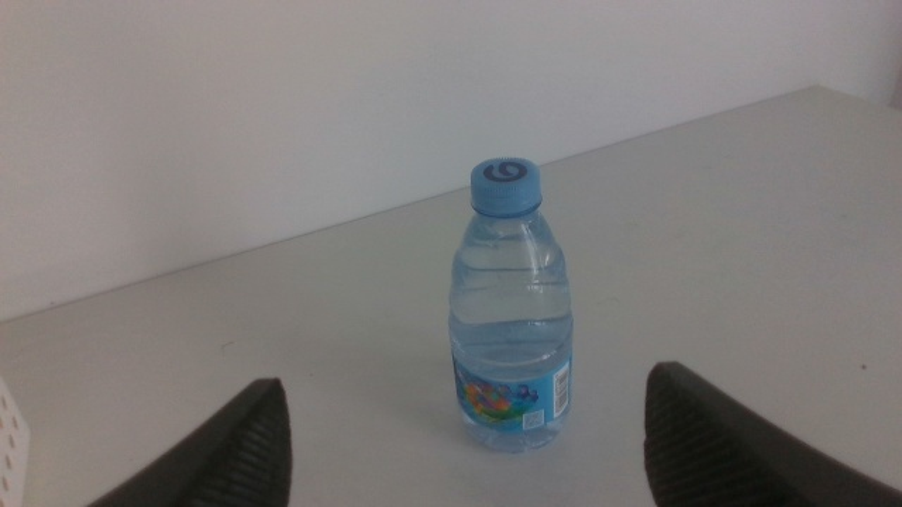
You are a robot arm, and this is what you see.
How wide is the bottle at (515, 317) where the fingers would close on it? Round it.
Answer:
6 cm.
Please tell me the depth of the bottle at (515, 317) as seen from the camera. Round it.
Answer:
30 cm.
